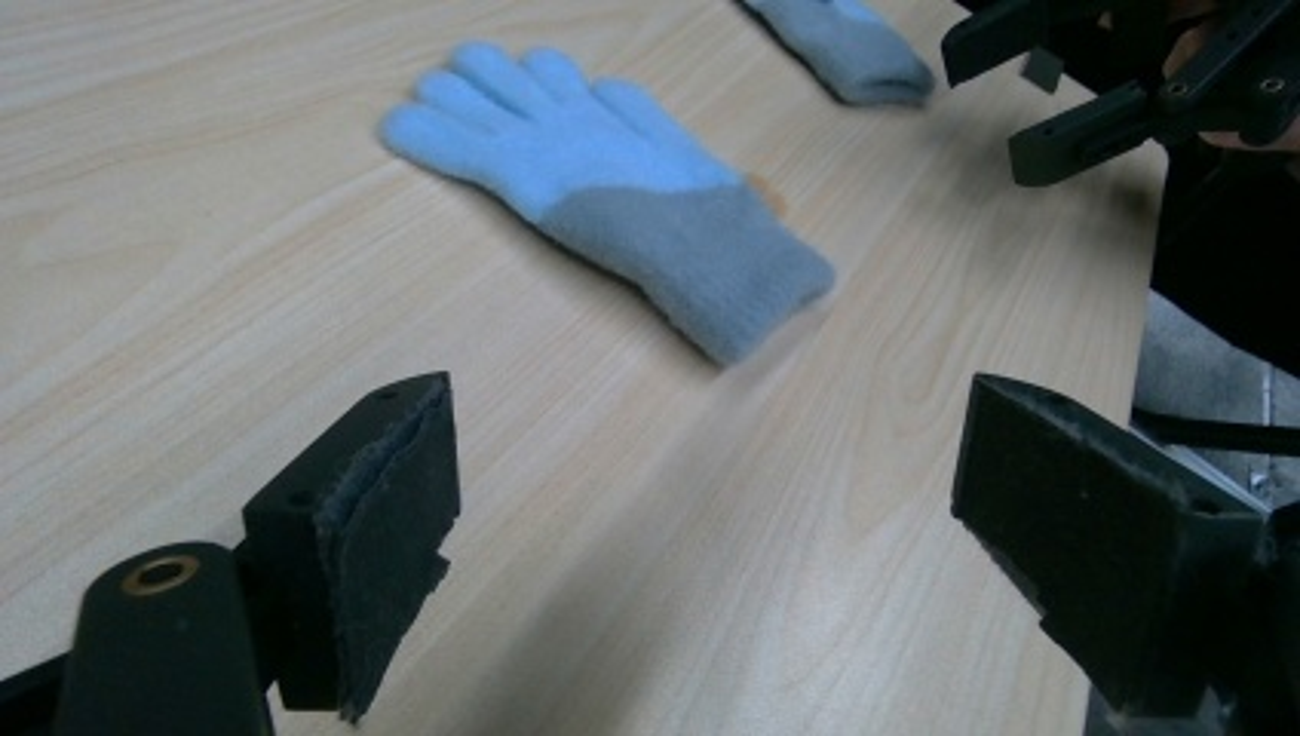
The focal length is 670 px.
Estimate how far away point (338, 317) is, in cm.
15.4
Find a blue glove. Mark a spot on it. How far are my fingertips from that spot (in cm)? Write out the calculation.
Where the fingertips would meet: at (707, 412), depth: about 11.4 cm
Blue glove: at (571, 145), depth: about 19.6 cm
Ahead = object depth - fingertip depth = 19.6 - 11.4 = 8.2 cm
Right of the fingertips: about -3.3 cm
Down from the fingertips: about -7.3 cm
Straight-line distance = sqrt(ahead^2 + right^2 + down^2) = sqrt(8.2^2 + (-3.3)^2 + (-7.3)^2) = 11.5 cm
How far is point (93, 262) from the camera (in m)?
0.143
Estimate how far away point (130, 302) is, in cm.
14.1
